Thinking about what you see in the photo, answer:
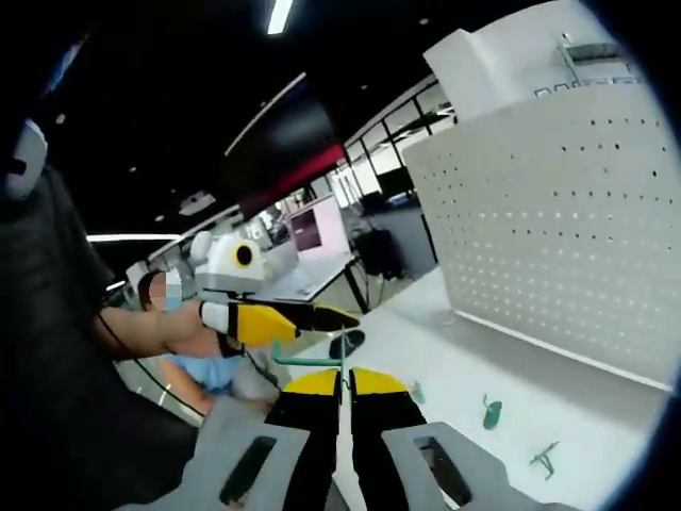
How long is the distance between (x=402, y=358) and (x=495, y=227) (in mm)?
301

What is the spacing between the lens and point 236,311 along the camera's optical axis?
167 mm

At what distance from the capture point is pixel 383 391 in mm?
82

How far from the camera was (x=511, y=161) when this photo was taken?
0.206m

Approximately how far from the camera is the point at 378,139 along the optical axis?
4.434 metres

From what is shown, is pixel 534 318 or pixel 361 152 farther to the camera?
pixel 361 152

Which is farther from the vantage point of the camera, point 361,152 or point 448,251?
point 361,152

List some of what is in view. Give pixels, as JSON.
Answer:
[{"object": "green hook", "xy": [309, 362]}]

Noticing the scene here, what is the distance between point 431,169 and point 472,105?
250.8cm

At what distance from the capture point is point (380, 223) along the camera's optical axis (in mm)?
2718

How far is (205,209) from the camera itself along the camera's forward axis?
15.909 feet

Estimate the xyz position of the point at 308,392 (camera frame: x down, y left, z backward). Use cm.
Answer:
(5.2, 1.5, -8.0)

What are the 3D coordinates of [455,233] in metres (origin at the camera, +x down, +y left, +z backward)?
(-0.054, -0.200, -0.368)

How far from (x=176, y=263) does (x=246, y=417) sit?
5845 mm

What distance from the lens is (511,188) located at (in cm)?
22.6

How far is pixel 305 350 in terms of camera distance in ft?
1.915

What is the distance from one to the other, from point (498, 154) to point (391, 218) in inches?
93.03

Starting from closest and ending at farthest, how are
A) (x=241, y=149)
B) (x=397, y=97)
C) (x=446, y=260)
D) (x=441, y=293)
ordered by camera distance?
(x=446, y=260)
(x=441, y=293)
(x=241, y=149)
(x=397, y=97)
